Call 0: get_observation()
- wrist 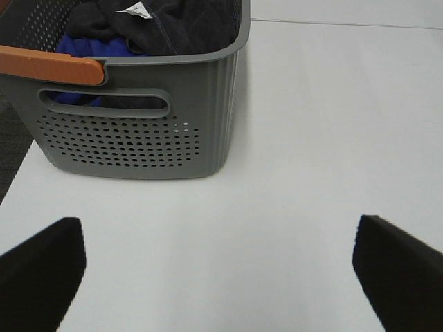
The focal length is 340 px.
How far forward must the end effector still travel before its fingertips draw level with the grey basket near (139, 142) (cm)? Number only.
24.2
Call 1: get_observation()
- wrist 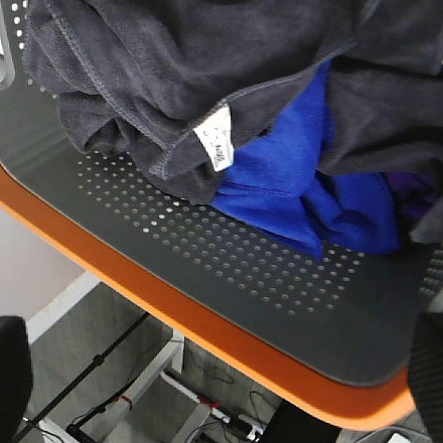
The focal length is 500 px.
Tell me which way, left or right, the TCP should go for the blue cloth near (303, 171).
right
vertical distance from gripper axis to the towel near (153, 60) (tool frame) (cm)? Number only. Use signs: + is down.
-5.4
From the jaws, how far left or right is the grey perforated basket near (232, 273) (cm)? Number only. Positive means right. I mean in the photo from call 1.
1.3
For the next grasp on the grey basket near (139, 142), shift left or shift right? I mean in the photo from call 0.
left
